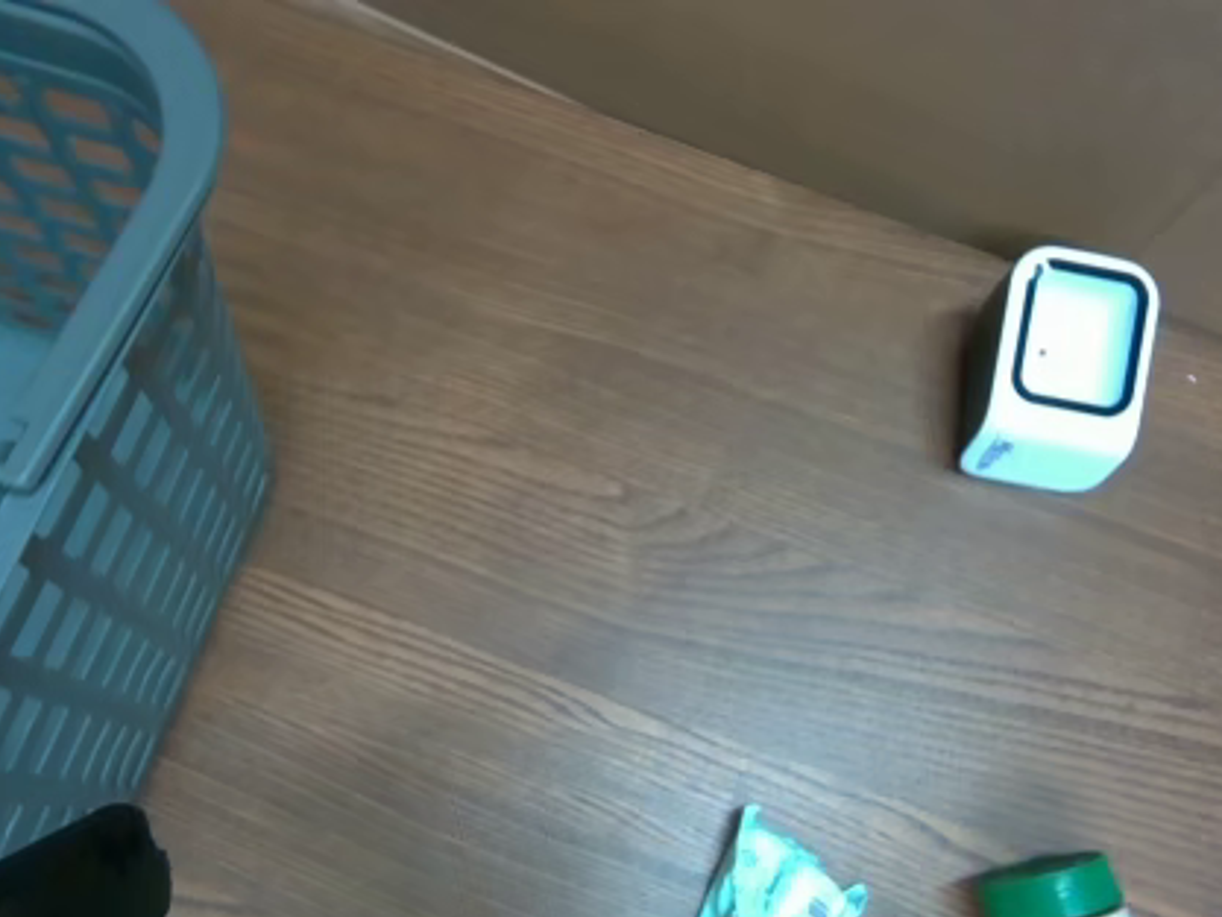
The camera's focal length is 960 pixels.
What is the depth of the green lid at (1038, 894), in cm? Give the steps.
Actual span ≈ 6.5 cm
Endpoints: (982, 908), (1113, 876)
Span in the image = √((1113 - 982)² + (908 - 876)²) = 135 px
Depth = focal length · actual span / span in the image = 960 · 6.5 / 135 = 46.2 cm
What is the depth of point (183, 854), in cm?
48.2
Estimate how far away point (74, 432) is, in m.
0.270
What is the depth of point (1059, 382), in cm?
55.0
